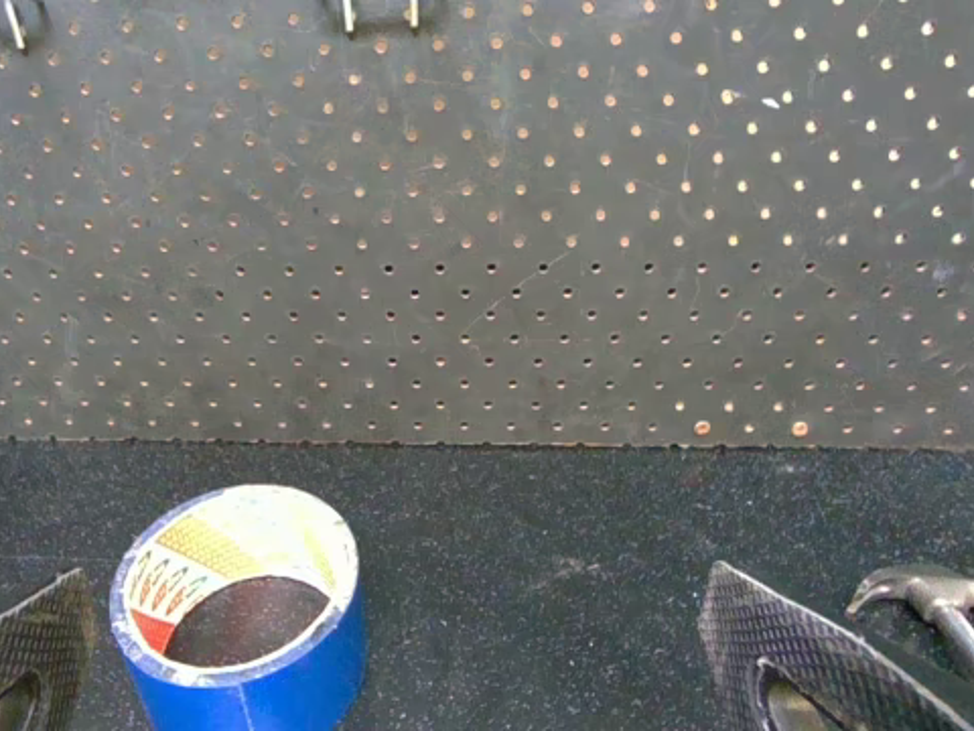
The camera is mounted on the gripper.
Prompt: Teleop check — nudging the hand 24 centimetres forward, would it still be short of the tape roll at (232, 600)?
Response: Nope.

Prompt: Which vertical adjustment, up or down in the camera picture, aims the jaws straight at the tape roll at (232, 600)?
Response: Down.

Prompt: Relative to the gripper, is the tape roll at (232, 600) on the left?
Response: Yep.

